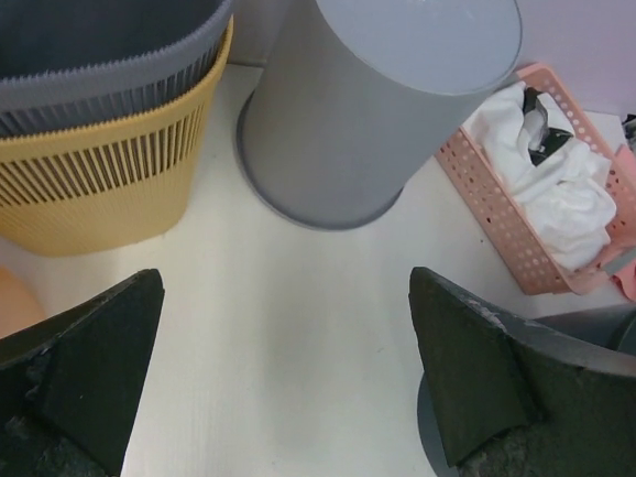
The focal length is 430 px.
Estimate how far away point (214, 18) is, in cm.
20.8
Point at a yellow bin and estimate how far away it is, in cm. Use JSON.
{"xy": [101, 186], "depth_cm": 29.8}
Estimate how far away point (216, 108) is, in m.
0.577
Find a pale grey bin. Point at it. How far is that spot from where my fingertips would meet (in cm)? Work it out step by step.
Where the fingertips would meet: at (284, 277), depth ≈ 14.9 cm
Pale grey bin: at (392, 46), depth ≈ 32.6 cm
Forward = object depth − fingertip depth = 32.6 − 14.9 = 17.7 cm
Right of the fingertips ≈ 8.0 cm
Down from the fingertips ≈ -15.3 cm
Total distance = √(forward² + right² + down²) = √(17.7² + 8.0² + (-15.3)²) = 24.7 cm
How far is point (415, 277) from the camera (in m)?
0.144
